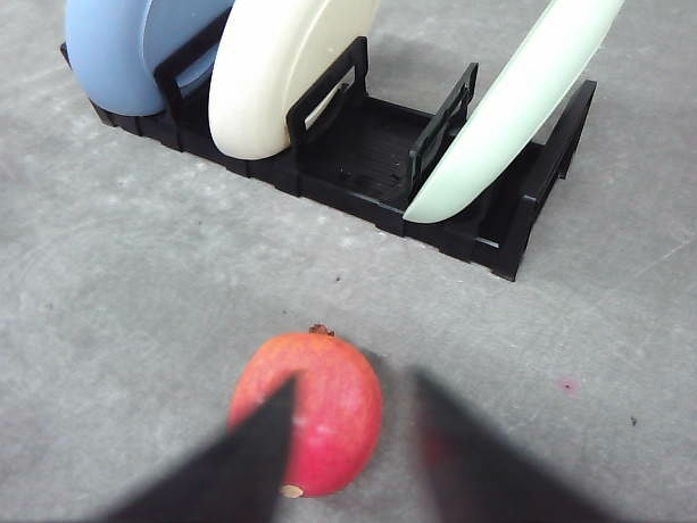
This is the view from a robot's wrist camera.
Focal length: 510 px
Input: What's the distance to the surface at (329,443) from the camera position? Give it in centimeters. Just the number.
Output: 23
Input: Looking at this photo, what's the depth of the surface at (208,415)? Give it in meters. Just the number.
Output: 0.31
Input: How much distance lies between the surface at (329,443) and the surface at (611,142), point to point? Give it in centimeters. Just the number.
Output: 33
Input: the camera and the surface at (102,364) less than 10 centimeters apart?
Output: nope
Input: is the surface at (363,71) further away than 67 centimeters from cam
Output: nope
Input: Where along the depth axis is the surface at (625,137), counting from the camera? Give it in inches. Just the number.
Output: 16
